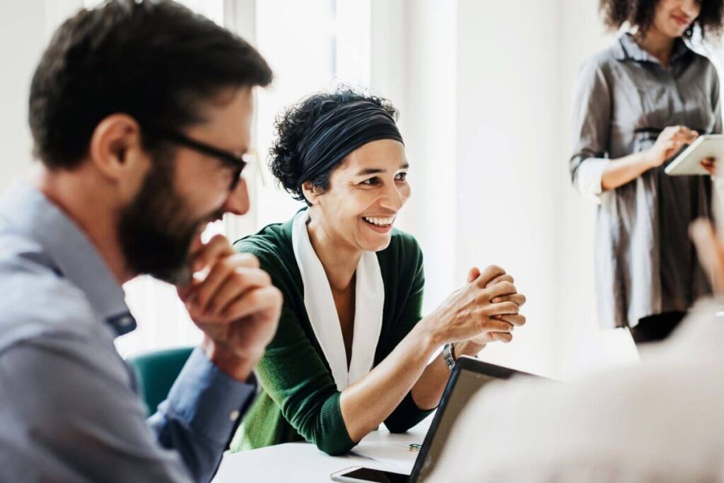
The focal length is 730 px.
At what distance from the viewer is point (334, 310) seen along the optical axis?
1713 millimetres

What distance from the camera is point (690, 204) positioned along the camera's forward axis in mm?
2240

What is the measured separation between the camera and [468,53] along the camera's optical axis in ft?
10.9

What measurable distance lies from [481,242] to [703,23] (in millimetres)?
1387

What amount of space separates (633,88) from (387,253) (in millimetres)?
968

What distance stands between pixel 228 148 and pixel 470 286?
0.75 meters

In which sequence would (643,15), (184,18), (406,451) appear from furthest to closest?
(643,15), (406,451), (184,18)

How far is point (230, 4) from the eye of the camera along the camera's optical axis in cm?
280

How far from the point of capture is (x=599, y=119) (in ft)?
7.52

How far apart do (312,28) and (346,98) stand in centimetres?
155

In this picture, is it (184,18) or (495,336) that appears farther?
(495,336)

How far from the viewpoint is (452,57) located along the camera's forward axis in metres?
3.28

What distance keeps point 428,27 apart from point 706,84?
1.42m

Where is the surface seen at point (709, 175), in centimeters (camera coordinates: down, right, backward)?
(-20, 107, -226)

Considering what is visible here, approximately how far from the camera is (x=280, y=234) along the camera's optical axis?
1.80 m

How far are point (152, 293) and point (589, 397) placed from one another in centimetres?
246

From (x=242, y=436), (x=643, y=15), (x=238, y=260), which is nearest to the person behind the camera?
(x=238, y=260)

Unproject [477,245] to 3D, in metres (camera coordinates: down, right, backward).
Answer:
(0.02, 0.54, -3.43)

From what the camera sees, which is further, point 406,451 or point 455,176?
point 455,176

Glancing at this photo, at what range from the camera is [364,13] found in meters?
3.35

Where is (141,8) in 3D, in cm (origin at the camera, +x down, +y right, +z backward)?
(-26, -24, -81)

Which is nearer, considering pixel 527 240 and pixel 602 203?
pixel 602 203

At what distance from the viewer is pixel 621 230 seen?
7.47 feet
